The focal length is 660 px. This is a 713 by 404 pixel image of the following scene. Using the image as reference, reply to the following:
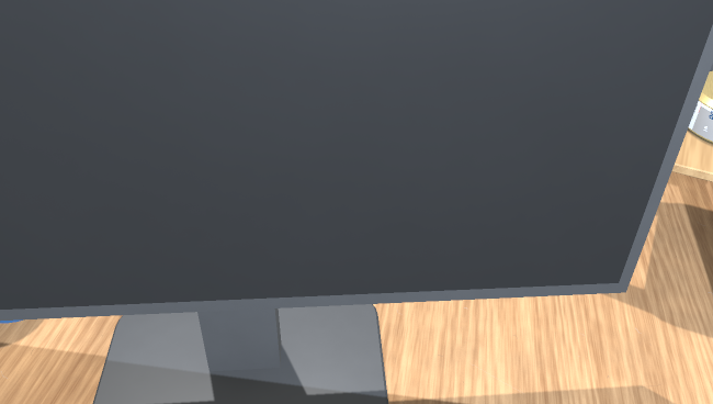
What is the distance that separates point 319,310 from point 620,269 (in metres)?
0.252

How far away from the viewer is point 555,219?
17.09 inches

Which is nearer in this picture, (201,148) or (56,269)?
(201,148)

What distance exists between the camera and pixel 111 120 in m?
0.371

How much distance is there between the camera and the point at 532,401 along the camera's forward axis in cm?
50.9

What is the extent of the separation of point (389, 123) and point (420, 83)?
1.18 inches

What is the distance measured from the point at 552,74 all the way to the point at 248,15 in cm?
16.9

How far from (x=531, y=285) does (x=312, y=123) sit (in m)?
0.208

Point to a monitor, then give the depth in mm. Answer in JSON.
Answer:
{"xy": [295, 169], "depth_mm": 398}

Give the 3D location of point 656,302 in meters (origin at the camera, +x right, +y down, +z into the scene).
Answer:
(0.281, 0.094, 0.596)

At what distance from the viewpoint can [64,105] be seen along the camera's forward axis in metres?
0.364

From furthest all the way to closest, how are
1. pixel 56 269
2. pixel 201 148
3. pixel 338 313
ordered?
pixel 338 313, pixel 56 269, pixel 201 148

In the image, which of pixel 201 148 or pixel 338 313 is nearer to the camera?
pixel 201 148

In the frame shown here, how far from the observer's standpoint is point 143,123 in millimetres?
373

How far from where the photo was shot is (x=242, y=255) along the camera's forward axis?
436 mm

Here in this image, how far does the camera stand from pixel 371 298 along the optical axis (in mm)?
469

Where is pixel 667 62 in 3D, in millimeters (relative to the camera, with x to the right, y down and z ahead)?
(178, -80, 368)

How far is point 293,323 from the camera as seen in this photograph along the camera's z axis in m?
0.560
